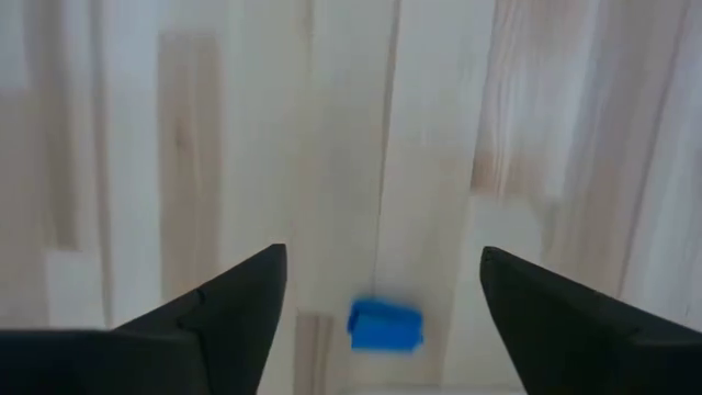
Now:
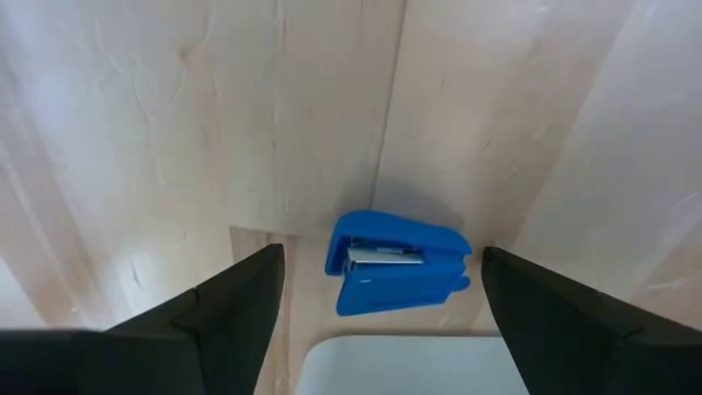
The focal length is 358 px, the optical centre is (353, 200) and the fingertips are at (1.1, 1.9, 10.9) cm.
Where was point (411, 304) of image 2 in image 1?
[392, 350]
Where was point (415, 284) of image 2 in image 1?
[393, 334]
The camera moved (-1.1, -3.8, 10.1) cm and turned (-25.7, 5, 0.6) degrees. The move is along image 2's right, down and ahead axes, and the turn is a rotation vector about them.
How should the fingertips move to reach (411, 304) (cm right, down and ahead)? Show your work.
Same point in image 1: (392, 350)
Lens distortion: small
Without the rotation = (392, 350) rotated by (25.7, -5, -0.6) degrees = (359, 181)
Disparity in y = 181 - 304 = -123 px
Pixels from centre = 181 - 200 = -19 px
Depth = (focal length * move down - pixels from centre * move ahead) / disparity = (358 * (-3.8) - (-19) * 10.1) / (-123) = (-1360.4 - (-191.9)) / (-123) = -1168.5 / (-123) = 9.5 cm
Right of the camera = (x - centre x) * depth / focal length = (411 - 353) * 9.5 / 358 = 1.5 cm
Down from the camera = (y - centre y) * depth / focal length = (304 - 200) * 9.5 / 358 = 2.8 cm
Offset = (right, down, depth) - fingertips = (1.5, 2.8, 9.5) - (1.1, 1.9, 10.9) = (0.4, 0.9, -1.4) cm
Would the fingertips close on that exact spot? yes
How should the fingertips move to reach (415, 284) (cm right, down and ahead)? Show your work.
Same point in image 1: (393, 334)
Lens distortion: small
Without the rotation = (393, 334) rotated by (25.7, -5, -0.6) degrees = (360, 167)
Disparity in y = 167 - 284 = -117 px
Pixels from centre = 167 - 200 = -33 px
Depth = (focal length * move down - pixels from centre * move ahead) / disparity = (358 * (-3.8) - (-33) * 10.1) / (-117) = (-1360.4 - (-333.3)) / (-117) = -1027.1 / (-117) = 8.8 cm
Right of the camera = (x - centre x) * depth / focal length = (415 - 353) * 8.8 / 358 = 1.5 cm
Down from the camera = (y - centre y) * depth / focal length = (284 - 200) * 8.8 / 358 = 2.1 cm
Offset = (right, down, depth) - fingertips = (1.5, 2.1, 8.8) - (1.1, 1.9, 10.9) = (0.4, 0.2, -2.1) cm
Would the fingertips close on that exact spot? yes
